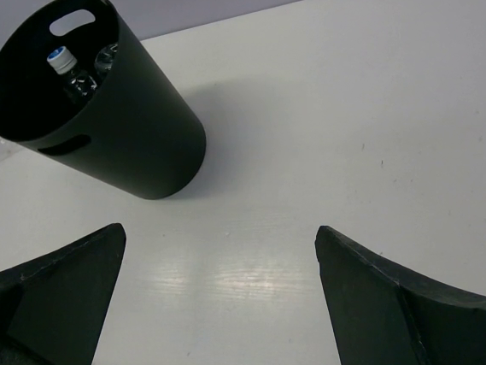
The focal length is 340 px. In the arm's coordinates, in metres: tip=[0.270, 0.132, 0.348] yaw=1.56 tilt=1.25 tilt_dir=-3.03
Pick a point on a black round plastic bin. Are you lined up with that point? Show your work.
Black round plastic bin: pixel (135, 138)
Spot straight below the gripper: (319, 287)
Offset right in the picture: about -0.179 m
Offset up in the picture: about 0.165 m
Picture right, in the arm's axes = (cos(yaw), sin(yaw)) = (cos(1.56), sin(1.56)) = (0.011, 1.000)
Picture up, in the arm's axes = (-sin(yaw), cos(yaw)) = (-1.000, 0.011)
Move = offset right * picture right + offset up * picture up = -0.179 * (0.011, 1.000) + 0.165 * (-1.000, 0.011) = (-0.167, -0.177) m
Goal = tip + move = (0.270, 0.132) + (-0.167, -0.177) = (0.103, -0.045) m
Distance to move = sqrt((-0.167)^2 + (-0.177)^2) = 0.243 m
Lined up (within 0.02 m)? 0.243 >= 0.02, so no
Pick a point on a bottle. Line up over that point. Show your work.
Bottle: pixel (107, 54)
Spot straight below the gripper: (319, 287)
Offset right in the picture: about -0.229 m
Offset up in the picture: about 0.296 m
Picture right, in the arm's axes = (cos(yaw), sin(yaw)) = (cos(1.56), sin(1.56)) = (0.011, 1.000)
Picture up, in the arm's axes = (-sin(yaw), cos(yaw)) = (-1.000, 0.011)
Move = offset right * picture right + offset up * picture up = -0.229 * (0.011, 1.000) + 0.296 * (-1.000, 0.011) = (-0.299, -0.226) m
Goal = tip + move = (0.270, 0.132) + (-0.299, -0.226) = (-0.029, -0.094) m
Distance to move = sqrt((-0.299)^2 + (-0.226)^2) = 0.375 m
Lined up before moving (within 0.02 m)? 0.375 >= 0.02, so no
